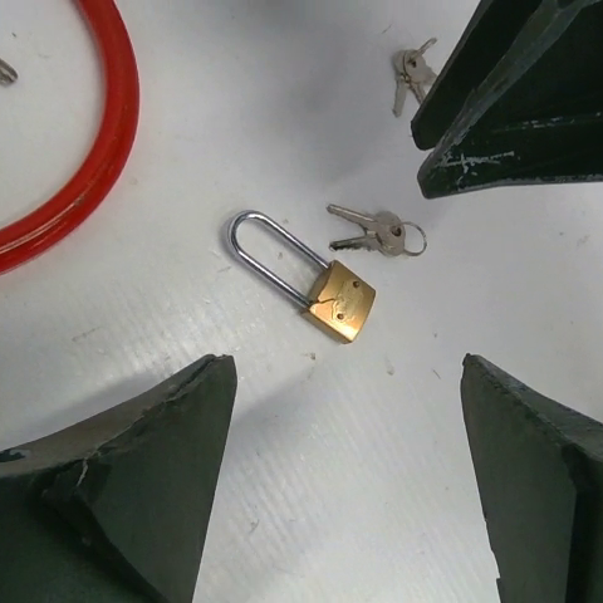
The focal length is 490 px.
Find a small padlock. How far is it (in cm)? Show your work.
Location: (338, 302)
Edge pixels: (231, 221), (364, 321)
Span in the image = sqrt((364 - 231)^2 + (321 - 221)^2) = 166 px
Physical span: about 7.4 cm
Distance from the camera = focal length * physical span / span in the image = 490 * 7.4 / 166 = 21.8 cm
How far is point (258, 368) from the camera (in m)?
0.21
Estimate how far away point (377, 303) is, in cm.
24.5
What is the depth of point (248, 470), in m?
0.20
